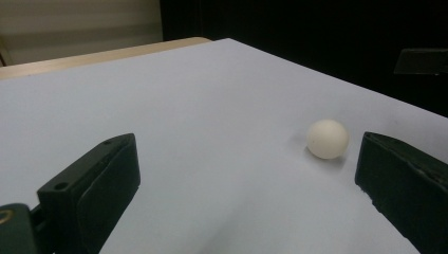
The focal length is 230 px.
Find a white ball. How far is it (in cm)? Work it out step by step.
Position in the image: (327, 138)
Opposite edges: (328, 120), (328, 158)
Apparent size = 158 - 120 = 38 px
Real size ~ 3.7 cm
Depth = focal length * real size / apparent size = 230 * 3.7 / 38 = 22.4 cm
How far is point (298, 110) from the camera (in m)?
0.312
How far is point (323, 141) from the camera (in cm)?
21.7
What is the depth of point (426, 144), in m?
0.283
